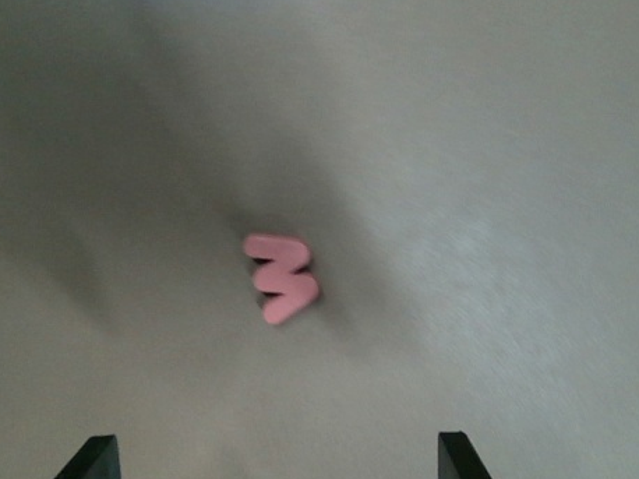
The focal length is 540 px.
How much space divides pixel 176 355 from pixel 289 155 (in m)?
0.095

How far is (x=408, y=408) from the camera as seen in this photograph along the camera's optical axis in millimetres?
228

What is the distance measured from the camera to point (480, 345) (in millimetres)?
224

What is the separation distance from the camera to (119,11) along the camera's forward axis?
0.662ft

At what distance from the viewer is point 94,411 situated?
22.8 centimetres

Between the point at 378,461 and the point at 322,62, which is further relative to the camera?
the point at 378,461

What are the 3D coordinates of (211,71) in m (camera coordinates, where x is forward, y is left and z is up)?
(0.205, 0.041, 0.064)

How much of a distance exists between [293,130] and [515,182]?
89mm

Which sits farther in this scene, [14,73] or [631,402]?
[631,402]

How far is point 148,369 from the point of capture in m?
0.225

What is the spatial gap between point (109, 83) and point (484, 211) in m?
0.154

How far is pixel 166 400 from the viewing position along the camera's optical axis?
0.744 ft

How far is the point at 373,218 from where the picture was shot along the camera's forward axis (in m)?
0.215

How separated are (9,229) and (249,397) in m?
0.119

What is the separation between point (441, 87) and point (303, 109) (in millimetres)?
53

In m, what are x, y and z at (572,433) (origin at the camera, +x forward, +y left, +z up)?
(0.230, -0.109, -0.083)

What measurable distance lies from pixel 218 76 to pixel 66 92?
2.33 inches

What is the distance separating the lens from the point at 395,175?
21.2cm

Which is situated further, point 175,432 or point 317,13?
point 175,432

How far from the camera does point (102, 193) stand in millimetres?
213

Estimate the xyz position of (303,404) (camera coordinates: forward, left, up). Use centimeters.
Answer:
(22.7, 0.7, -7.0)
